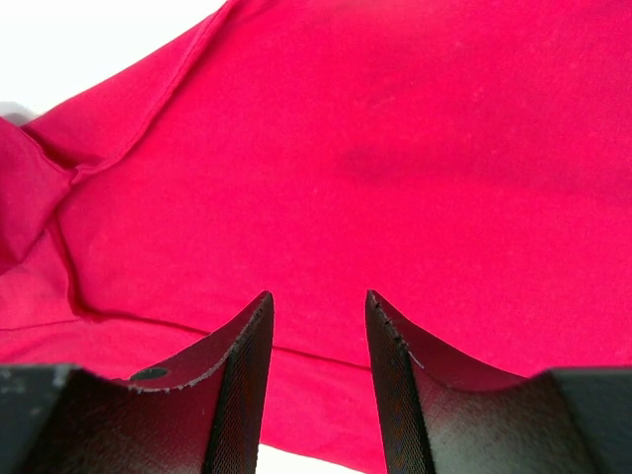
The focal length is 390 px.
From where this photo was taken, how far away is the surface at [345, 433]? (Unit: inches)
Answer:
12.3
the surface at [197, 151] vs the surface at [453, 29], which is further away
Answer:
surface at [197, 151]
From this vantage point, how far off is the surface at [444, 117]? (Unit: inches)
Answer:
7.7
